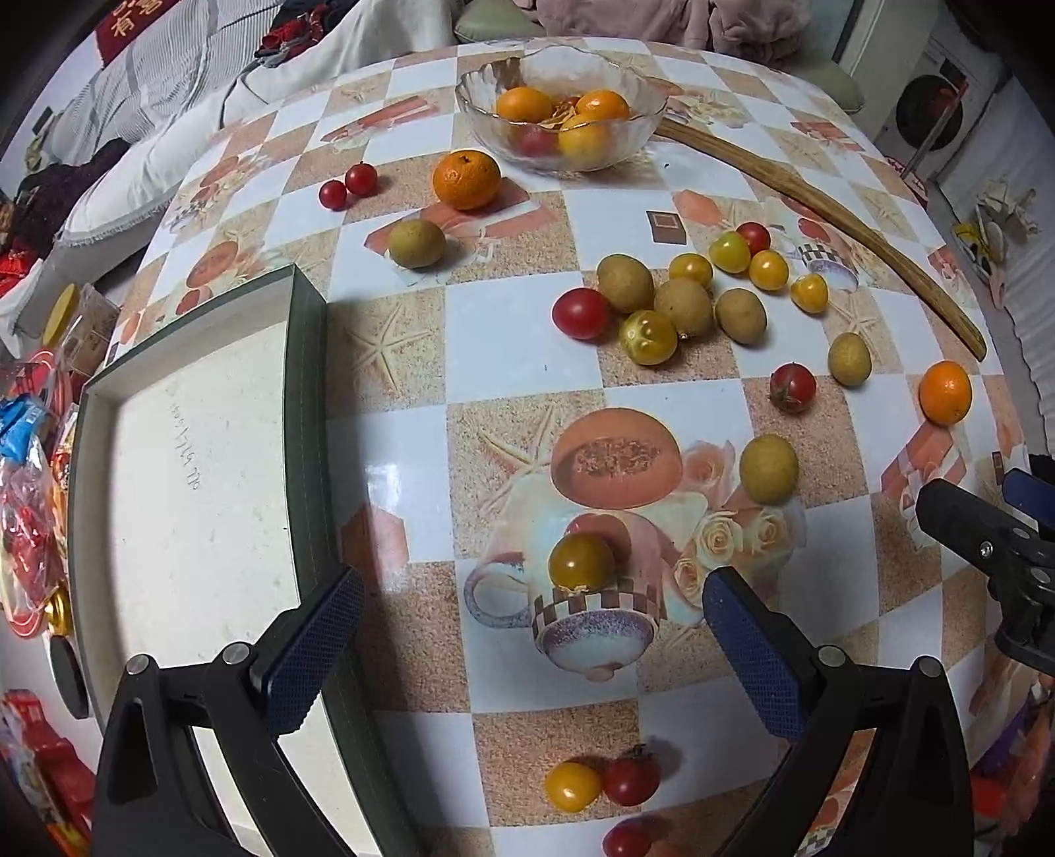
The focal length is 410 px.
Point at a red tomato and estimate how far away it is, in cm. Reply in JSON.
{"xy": [580, 310], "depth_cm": 15.7}
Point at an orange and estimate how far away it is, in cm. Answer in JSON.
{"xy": [467, 180], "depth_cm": 17.2}
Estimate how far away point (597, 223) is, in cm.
19.0
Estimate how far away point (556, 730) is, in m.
0.132
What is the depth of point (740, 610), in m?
0.082
